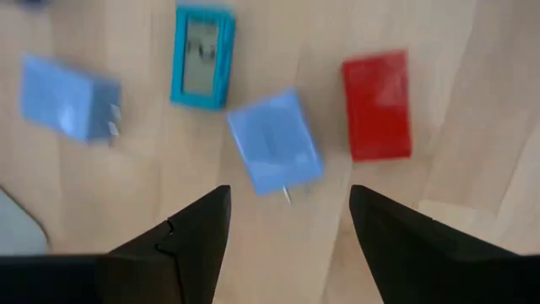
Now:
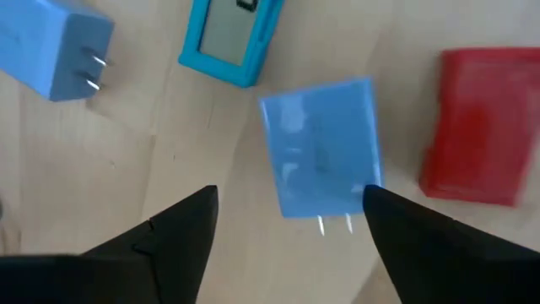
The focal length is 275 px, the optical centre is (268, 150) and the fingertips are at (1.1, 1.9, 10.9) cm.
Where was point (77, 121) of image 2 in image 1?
[103, 159]
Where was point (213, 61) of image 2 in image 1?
[192, 97]
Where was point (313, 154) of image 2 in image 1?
[267, 147]
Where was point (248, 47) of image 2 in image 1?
[214, 82]
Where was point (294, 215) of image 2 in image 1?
[265, 192]
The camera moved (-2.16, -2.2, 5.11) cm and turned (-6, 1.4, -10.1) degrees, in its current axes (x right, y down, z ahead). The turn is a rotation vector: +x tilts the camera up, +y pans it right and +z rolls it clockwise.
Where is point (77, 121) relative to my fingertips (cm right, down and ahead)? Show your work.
Same point in image 1: (103, 159)
Lens distortion: small
With the camera's turn undone = (103, 159) rotated by (6, -1.4, 10.1) degrees = (96, 100)
Shift in y = 100 - 121 = -21 px
Pixels from centre = 100 - 150 = -50 px
Depth = (focal length × move down - pixels from centre × move ahead) / shift = (275 × (-2.2) - (-50) × 5.11) / (-21) = (-605 - (-255.5)) / (-21) = -349.5 / (-21) = 16.6 cm
Right of the camera ≈ -11.7 cm
Down from the camera ≈ -1.8 cm
From the fingertips = (right, down, depth) - fingertips = (-11.7, -1.8, 16.6) - (1.1, 1.9, 10.9) = (-12.8, -3.7, 5.7) cm
Is that point where the fingertips would close? no
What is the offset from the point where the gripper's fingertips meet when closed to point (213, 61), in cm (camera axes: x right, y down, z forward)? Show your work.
Same point in image 1: (192, 97)
Lens distortion: small
With the camera's turn undone = (192, 97) rotated by (6, -1.4, 10.1) degrees = (196, 52)
Shift in x = 196 - 213 = -17 px
Pixels from centre = 196 - 268 = -72 px
Depth = (focal length × move right - pixels from centre × move ahead) / shift = (275 × (-2.16) - (-72) × 5.11) / (-17) = (-594 - (-367.92)) / (-17) = -226.08 / (-17) = 13.3 cm
Right of the camera = (x - centre x) × depth / focal length = (213 - 268) × 13.3 / 275 = -2.7 cm
Down from the camera = (y - centre y) × depth / focal length = (61 - 150) × 13.3 / 275 = -4.3 cm
From the fingertips = (right, down, depth) - fingertips = (-2.7, -4.3, 13.3) - (1.1, 1.9, 10.9) = (-3.8, -6.2, 2.4) cm
Is that point where the fingertips would close? no
